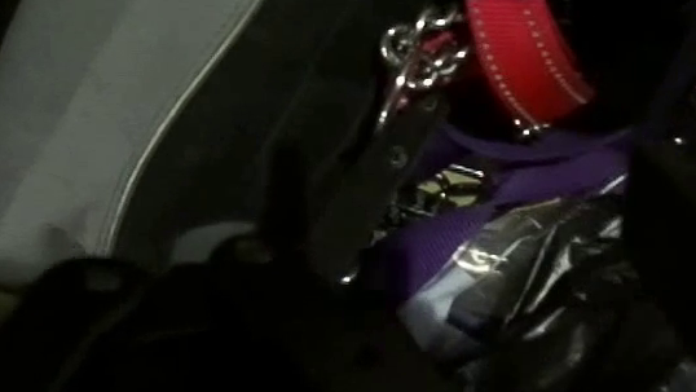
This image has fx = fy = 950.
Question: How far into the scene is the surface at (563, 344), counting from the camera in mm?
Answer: 342

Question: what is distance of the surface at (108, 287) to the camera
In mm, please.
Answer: 114

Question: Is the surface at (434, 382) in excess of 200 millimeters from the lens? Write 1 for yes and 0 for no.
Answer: 0

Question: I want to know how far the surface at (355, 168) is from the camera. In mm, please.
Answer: 329

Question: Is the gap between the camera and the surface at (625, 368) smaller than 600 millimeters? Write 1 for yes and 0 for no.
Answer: 1

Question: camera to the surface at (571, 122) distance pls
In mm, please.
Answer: 356

